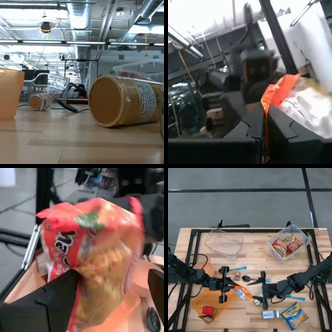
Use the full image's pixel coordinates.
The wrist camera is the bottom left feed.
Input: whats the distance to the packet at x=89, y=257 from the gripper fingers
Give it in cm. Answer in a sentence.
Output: The distance separating the packet at x=89, y=257 from the fingertips is 2.2 cm.
